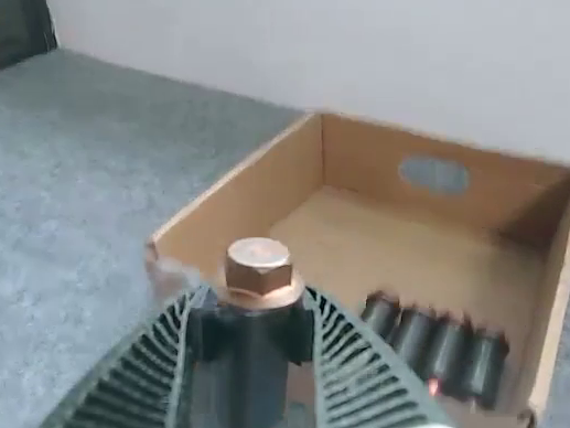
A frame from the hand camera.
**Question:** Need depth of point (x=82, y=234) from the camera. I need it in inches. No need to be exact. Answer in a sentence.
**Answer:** The depth of point (x=82, y=234) is 15 in.

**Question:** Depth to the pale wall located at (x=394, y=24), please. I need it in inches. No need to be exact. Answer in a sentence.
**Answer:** The camera is separated from the pale wall located at (x=394, y=24) by 17 in.

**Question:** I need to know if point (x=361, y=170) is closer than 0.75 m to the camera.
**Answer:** yep

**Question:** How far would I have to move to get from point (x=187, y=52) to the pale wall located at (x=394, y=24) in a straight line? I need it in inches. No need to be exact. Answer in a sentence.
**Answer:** The Euclidean distance from point (x=187, y=52) to the pale wall located at (x=394, y=24) measures 10 in.

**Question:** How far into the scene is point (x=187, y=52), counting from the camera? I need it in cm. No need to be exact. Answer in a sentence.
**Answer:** Point (x=187, y=52) is at a depth of 56 cm.

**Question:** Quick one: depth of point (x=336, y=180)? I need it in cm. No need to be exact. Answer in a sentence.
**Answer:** The distance from the camera to point (x=336, y=180) is 39 cm.

